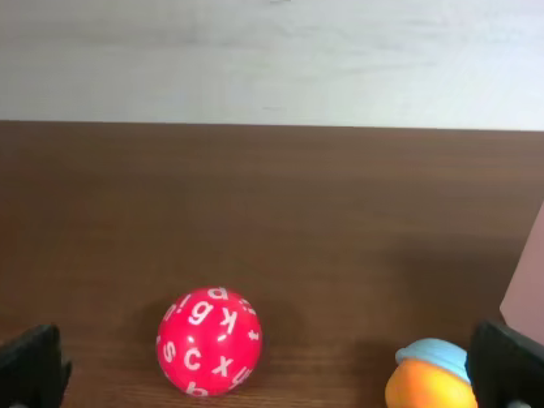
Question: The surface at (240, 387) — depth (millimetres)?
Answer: 271 millimetres

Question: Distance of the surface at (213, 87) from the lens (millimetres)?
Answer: 603 millimetres

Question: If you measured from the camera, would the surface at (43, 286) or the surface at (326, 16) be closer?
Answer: The surface at (43, 286)

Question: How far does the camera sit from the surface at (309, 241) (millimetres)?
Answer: 395 millimetres

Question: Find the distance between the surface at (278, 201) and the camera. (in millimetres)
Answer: 453 millimetres

